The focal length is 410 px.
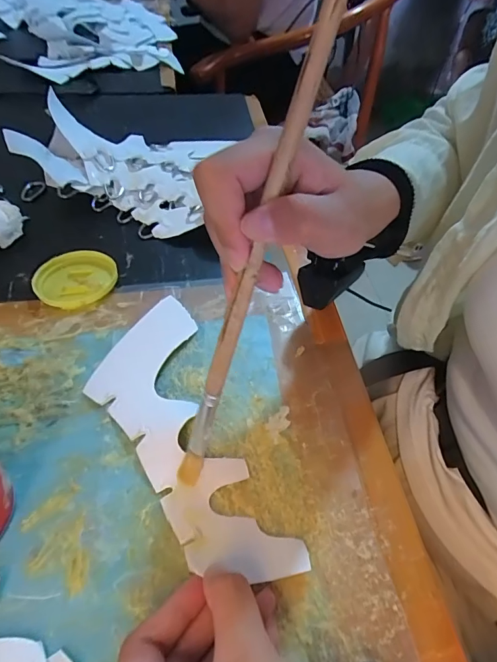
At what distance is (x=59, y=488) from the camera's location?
0.257 metres

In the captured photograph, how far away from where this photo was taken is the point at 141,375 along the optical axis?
0.991 ft

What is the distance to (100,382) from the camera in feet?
0.978

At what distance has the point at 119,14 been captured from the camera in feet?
2.634

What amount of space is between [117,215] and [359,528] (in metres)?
0.361

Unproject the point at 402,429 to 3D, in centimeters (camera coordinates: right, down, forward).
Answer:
(14.5, 9.2, 37.3)

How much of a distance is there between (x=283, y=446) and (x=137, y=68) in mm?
679

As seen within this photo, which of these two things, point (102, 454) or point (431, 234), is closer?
point (102, 454)

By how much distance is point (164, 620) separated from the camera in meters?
0.192

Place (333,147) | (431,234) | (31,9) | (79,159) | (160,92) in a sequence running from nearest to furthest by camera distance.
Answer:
(431,234) → (79,159) → (160,92) → (31,9) → (333,147)

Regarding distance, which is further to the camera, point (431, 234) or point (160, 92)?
point (160, 92)

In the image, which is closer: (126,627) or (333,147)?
(126,627)

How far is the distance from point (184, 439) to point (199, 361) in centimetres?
7.1

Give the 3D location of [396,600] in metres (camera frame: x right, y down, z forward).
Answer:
(0.082, 0.148, 0.217)

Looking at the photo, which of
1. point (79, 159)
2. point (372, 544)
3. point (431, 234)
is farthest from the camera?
point (79, 159)

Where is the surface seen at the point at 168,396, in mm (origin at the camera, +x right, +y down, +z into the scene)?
(-56, 47, 296)

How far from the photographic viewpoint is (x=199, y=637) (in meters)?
0.198

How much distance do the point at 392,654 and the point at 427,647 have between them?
1.9 cm

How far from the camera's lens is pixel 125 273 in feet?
1.237

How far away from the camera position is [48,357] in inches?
12.35

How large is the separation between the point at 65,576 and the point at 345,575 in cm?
15.2

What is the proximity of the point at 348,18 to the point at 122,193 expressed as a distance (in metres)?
0.846

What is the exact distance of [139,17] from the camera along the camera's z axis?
817 mm
